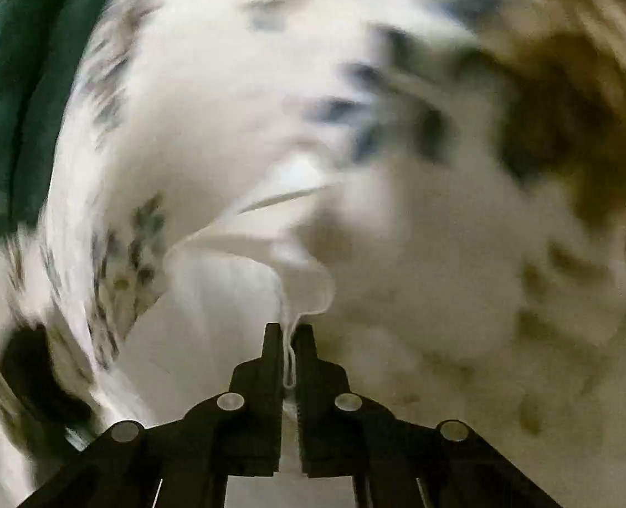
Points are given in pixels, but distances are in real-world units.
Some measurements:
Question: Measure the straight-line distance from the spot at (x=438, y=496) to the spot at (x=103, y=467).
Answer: 0.065 metres

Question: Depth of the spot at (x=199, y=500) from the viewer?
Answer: 0.045 metres

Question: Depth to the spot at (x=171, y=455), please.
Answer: 0.054 metres

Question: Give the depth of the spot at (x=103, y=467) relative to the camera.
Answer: 0.047 metres

